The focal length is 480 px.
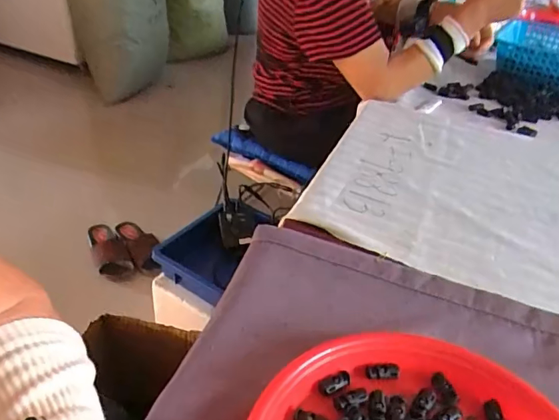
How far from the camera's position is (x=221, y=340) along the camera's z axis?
416 mm

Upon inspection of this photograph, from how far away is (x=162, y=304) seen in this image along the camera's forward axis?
0.90m

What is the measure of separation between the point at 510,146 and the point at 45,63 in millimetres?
2014

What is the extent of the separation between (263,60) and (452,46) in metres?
0.38

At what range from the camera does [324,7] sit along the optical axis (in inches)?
36.42

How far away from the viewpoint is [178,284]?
901 mm

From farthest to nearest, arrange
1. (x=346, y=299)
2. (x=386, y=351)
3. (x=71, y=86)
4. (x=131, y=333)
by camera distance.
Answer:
(x=71, y=86) → (x=131, y=333) → (x=346, y=299) → (x=386, y=351)

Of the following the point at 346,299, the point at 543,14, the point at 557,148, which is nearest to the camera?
the point at 346,299

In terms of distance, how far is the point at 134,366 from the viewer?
70.3 centimetres

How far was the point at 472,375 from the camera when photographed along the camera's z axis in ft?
1.30

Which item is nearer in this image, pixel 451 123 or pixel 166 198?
pixel 451 123

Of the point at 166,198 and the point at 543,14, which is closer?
the point at 543,14

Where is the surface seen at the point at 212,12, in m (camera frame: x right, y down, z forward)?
(-0.309, -0.896, 2.249)

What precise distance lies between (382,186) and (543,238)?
8.14 inches

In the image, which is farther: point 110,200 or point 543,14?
point 110,200

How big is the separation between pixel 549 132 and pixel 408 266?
1.666 feet

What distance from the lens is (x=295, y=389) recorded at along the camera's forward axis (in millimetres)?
369

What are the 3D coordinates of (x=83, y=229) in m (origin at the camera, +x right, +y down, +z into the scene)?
(-0.807, 0.083, 1.931)

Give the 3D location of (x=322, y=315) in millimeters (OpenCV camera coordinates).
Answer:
(42, 104, 458)

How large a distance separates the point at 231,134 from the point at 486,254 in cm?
76.6

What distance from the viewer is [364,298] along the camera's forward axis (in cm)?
48.3

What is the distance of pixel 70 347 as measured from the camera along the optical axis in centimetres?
27.0

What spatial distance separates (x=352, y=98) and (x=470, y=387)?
2.438 feet
